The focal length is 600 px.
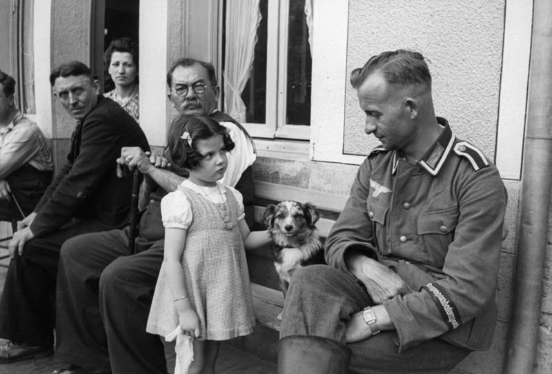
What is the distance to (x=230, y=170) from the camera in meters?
3.58

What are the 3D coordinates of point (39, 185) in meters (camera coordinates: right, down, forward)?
(-2.04, -0.01, 5.23)

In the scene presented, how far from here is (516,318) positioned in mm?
2775

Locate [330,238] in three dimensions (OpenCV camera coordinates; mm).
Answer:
(248, 235, 2766)

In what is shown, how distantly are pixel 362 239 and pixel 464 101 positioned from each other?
3.00 feet

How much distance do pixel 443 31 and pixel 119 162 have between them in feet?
6.53

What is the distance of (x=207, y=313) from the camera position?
9.82 ft

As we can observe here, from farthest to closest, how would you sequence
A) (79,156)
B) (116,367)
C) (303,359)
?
(79,156)
(116,367)
(303,359)

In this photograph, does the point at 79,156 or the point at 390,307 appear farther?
the point at 79,156

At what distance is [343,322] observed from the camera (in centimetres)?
237

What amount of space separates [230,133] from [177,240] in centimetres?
93

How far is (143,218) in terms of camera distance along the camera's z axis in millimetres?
3750

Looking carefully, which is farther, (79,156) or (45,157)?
(45,157)

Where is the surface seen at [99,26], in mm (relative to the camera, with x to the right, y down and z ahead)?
(-1815, -1651, 6227)

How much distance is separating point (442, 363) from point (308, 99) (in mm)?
2381

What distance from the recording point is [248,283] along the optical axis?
125 inches

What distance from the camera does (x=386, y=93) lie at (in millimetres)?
2389

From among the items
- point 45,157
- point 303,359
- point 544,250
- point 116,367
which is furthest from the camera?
point 45,157

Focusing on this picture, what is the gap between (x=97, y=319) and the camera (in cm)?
376

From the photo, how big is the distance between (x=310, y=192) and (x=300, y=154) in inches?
24.5

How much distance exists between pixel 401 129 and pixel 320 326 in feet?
2.76

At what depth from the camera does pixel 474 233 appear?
7.48 ft

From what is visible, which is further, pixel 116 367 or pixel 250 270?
pixel 250 270
